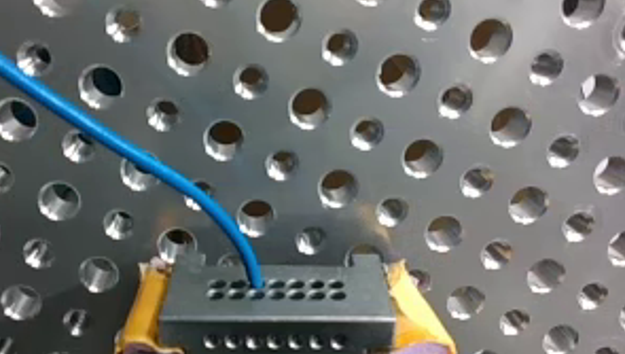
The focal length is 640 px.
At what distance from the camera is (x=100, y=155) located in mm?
138

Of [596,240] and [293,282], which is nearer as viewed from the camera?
[293,282]

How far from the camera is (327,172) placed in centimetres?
14.5

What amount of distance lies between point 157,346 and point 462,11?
91mm

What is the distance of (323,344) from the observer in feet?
0.36

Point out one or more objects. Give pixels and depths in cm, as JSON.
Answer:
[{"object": "connector", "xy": [278, 302], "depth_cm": 11.4}]

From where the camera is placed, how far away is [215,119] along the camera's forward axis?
13.8 centimetres

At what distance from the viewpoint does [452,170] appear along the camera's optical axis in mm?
149

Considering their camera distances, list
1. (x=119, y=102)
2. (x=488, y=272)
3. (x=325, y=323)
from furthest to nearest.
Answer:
(x=488, y=272) → (x=119, y=102) → (x=325, y=323)

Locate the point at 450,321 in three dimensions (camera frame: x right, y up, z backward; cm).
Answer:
(3.4, -3.6, -16.2)

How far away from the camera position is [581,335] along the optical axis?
0.17m

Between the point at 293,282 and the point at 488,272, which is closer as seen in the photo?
the point at 293,282

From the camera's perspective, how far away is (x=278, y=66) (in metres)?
0.14

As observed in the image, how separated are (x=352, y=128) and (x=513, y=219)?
0.149 feet

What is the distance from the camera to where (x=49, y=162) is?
137mm

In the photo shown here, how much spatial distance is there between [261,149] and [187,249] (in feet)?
0.10

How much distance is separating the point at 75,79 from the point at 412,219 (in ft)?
0.27

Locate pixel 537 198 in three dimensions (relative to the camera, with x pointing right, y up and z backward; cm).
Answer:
(5.4, -0.5, -15.8)
